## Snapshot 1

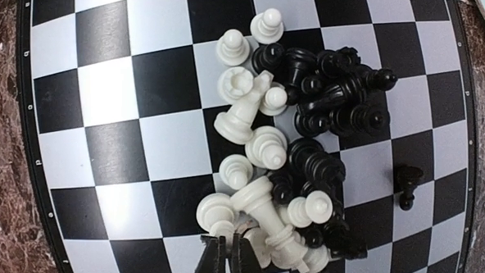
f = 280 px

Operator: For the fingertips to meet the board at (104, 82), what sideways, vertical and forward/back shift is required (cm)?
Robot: left 6.3 centimeters / up 4.1 centimeters / forward 6.3 centimeters
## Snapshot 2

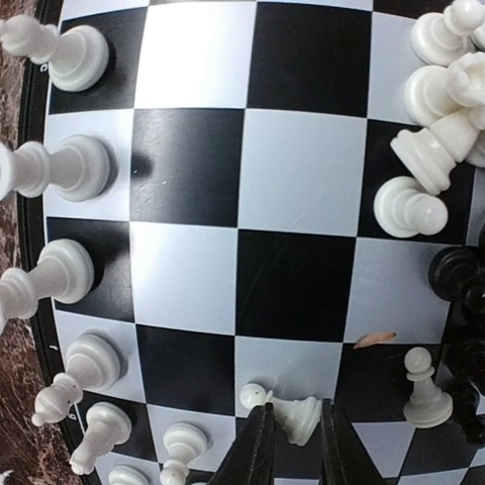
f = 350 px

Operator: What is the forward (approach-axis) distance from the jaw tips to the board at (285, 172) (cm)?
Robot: roughly 2.5 centimeters
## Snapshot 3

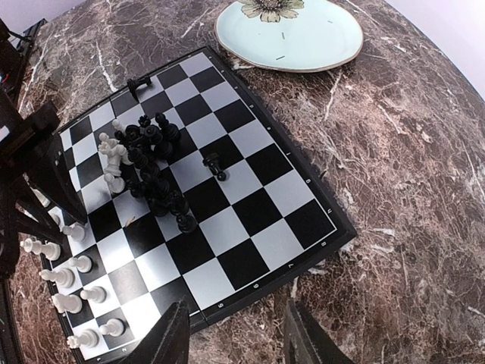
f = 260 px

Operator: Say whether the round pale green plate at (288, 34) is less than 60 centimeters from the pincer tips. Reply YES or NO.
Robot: YES
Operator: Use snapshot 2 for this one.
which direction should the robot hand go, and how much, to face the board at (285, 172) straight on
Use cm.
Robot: left 0.3 centimeters / up 6.6 centimeters
